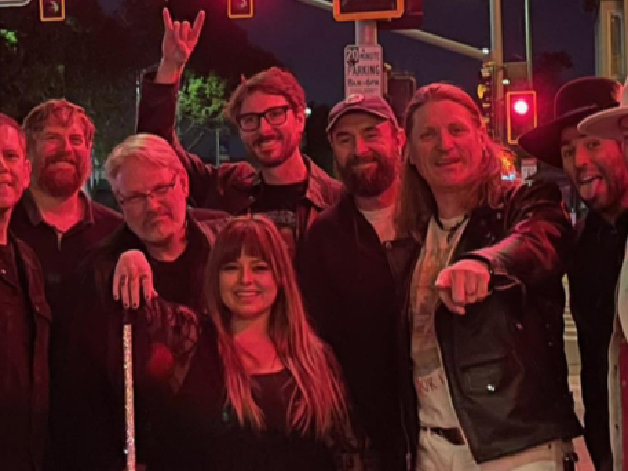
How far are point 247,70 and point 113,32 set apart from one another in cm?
2283

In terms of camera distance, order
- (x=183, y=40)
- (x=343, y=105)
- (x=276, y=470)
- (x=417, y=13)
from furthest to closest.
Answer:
1. (x=417, y=13)
2. (x=183, y=40)
3. (x=343, y=105)
4. (x=276, y=470)

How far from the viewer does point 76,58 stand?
39.7 metres

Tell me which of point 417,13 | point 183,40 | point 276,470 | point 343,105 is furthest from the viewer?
point 417,13

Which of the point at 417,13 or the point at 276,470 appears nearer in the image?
the point at 276,470

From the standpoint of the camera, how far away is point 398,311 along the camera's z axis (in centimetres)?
422

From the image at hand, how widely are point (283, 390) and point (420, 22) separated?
5.52 m

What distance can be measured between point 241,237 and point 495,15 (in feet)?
58.2

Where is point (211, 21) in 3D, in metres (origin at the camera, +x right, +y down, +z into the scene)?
(-5.29, -11.01, 59.17)

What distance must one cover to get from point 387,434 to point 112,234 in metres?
1.36

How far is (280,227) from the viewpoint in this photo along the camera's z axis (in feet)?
15.8

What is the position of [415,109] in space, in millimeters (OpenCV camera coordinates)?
(372, -464, 4259)

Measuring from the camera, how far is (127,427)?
4.07 m

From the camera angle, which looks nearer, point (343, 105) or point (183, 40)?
point (343, 105)

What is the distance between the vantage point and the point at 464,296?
3.46 m

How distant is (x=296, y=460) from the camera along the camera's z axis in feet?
13.1

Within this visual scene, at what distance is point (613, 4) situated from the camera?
3409 centimetres

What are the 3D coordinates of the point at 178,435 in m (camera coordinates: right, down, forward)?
(-0.49, 0.73, 4.17)

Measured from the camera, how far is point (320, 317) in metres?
4.46

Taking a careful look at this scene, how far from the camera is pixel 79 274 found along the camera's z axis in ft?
15.1

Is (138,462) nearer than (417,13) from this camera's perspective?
Yes

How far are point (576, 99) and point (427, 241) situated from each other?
0.91m

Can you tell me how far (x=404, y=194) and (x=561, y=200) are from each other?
57cm
